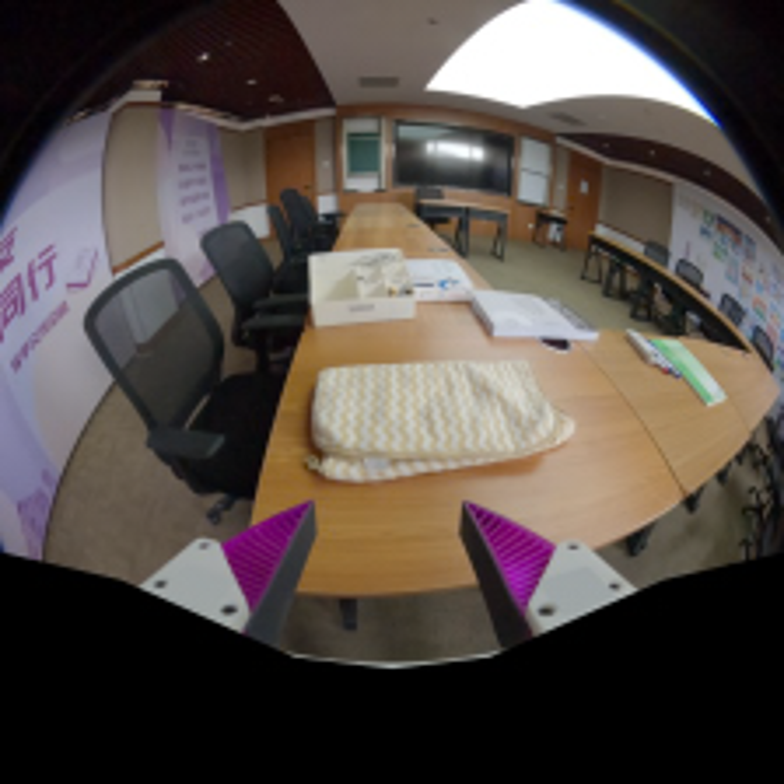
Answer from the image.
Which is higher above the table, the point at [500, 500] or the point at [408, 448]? point at [408, 448]
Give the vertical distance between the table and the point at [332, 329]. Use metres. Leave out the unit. 0.000
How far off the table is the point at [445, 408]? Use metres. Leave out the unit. 0.024
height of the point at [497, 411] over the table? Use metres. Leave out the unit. 0.027
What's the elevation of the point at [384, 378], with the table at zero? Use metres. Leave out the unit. 0.027
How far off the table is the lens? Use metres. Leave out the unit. 0.292
